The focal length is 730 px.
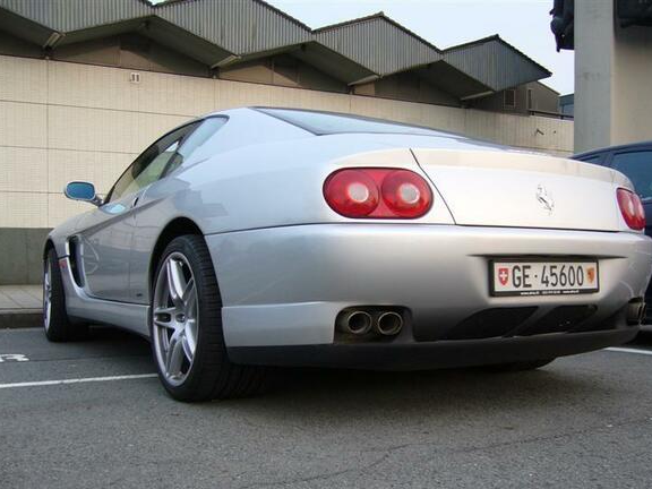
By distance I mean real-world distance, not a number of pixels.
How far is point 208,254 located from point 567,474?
66.6 inches

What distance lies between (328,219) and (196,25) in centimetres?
896

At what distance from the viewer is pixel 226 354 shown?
3109mm

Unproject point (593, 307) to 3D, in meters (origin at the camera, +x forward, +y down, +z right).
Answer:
(3.07, 0.26, 1.11)

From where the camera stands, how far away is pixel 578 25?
43.7 feet

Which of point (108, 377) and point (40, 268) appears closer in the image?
point (108, 377)

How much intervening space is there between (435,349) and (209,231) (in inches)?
43.0

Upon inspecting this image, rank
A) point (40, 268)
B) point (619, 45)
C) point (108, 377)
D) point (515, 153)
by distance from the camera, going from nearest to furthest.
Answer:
point (515, 153), point (108, 377), point (40, 268), point (619, 45)

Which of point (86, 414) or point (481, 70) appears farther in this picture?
point (481, 70)

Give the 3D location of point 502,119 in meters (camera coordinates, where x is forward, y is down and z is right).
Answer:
(14.89, -2.53, 3.56)

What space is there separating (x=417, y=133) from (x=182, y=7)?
8.26 m

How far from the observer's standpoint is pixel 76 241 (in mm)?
5052

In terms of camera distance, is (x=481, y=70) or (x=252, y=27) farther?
(x=481, y=70)

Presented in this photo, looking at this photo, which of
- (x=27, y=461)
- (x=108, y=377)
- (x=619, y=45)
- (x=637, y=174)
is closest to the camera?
(x=27, y=461)

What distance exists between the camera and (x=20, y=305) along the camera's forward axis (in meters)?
7.70

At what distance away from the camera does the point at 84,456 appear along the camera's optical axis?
262 centimetres

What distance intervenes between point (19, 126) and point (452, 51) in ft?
24.4

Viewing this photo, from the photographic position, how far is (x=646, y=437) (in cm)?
282

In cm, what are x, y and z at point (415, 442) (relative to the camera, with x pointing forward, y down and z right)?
(276, 74, 34)

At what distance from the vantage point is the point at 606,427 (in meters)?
2.97

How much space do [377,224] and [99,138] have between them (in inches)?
362

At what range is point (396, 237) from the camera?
105 inches

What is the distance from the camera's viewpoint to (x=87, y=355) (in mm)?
4959
